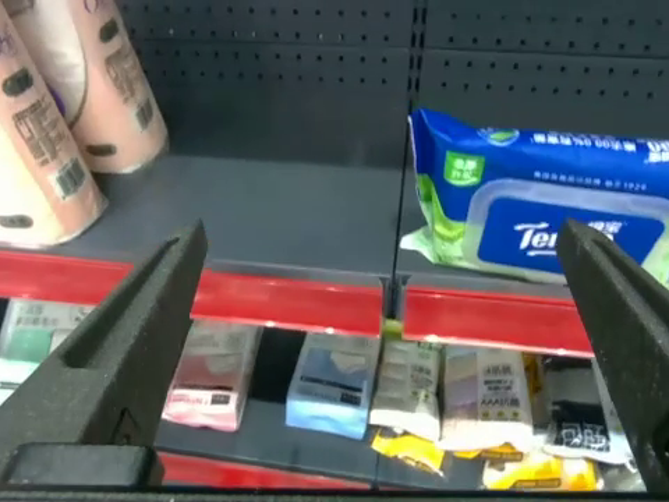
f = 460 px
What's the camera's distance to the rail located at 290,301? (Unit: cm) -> 34.4 cm
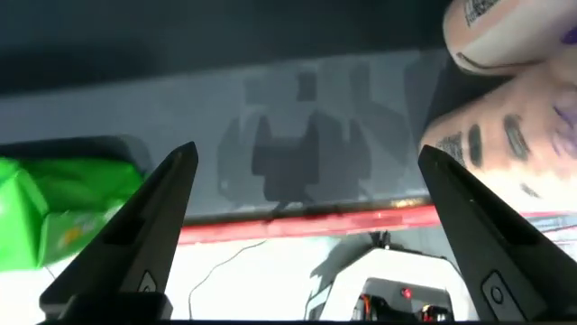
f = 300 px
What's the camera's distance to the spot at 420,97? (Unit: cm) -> 26.4 cm
